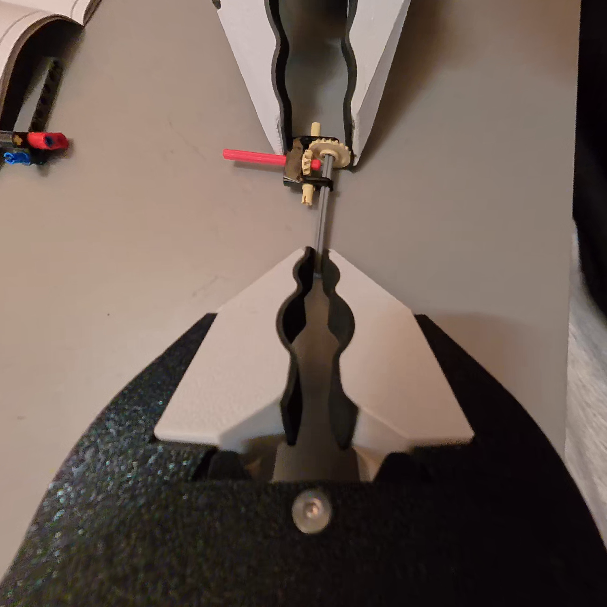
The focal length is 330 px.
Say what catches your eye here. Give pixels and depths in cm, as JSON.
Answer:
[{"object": "tan gear", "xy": [331, 154], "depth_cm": 14.9}, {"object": "grey table", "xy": [94, 276], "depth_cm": 15.8}, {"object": "thin grey axle", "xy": [324, 209], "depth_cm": 15.0}]

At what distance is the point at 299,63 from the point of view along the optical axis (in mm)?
174

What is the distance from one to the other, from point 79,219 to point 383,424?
0.173m

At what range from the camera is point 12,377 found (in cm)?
15.1

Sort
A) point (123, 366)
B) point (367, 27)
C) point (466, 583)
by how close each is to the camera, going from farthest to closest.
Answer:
point (123, 366) → point (367, 27) → point (466, 583)

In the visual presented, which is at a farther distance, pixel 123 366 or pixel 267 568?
pixel 123 366

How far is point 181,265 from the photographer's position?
157mm

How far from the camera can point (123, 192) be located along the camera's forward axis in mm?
166

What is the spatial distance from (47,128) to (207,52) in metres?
0.096

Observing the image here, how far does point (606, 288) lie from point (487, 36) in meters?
0.154

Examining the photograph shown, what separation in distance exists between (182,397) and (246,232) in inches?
3.97

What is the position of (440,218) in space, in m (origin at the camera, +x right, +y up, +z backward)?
(0.067, 0.042, -0.153)

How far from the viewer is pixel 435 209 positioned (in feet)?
0.506

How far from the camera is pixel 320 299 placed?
0.150 metres

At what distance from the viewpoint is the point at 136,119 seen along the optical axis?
6.83 inches

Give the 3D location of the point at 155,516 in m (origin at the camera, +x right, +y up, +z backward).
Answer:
(-0.022, -0.032, -0.052)

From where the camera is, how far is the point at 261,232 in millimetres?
158

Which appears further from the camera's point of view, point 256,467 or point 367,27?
point 367,27
